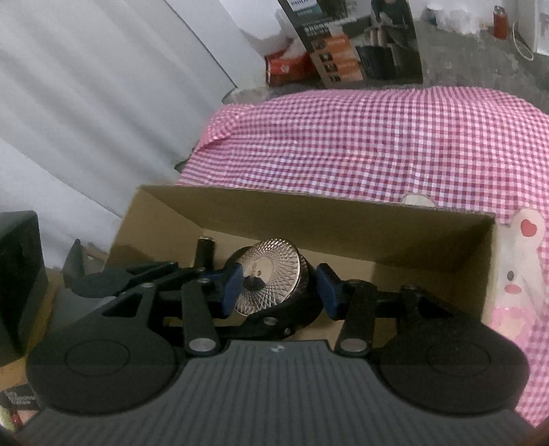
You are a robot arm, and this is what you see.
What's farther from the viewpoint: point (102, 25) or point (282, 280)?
Point (102, 25) is the more distant one.
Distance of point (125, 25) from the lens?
That's 0.795 m.
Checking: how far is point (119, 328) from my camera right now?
I'd estimate 0.055 m.
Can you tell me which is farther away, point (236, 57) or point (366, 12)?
I'd go with point (236, 57).
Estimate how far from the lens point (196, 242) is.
It's 0.320 m away.
